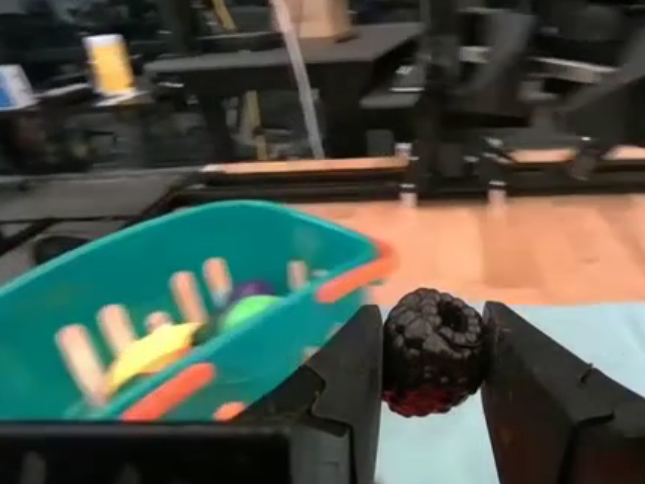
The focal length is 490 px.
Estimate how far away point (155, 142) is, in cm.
363.6
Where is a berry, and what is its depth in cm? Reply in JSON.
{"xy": [431, 350], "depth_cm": 8.9}
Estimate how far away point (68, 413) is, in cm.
30.3
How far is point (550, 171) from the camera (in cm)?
60.2
